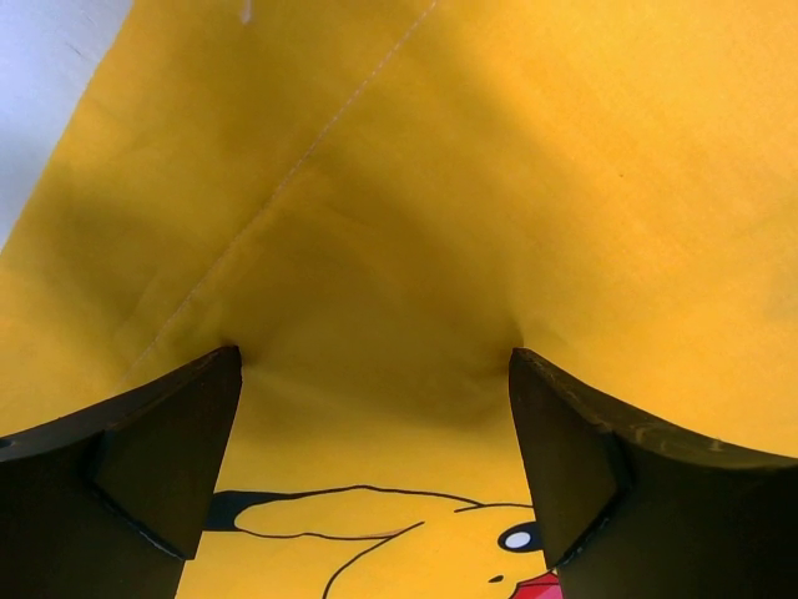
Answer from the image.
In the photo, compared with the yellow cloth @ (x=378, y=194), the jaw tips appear lower.
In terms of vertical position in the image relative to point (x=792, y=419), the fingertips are further up.
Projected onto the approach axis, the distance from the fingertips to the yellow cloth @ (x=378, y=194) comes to 15 mm.
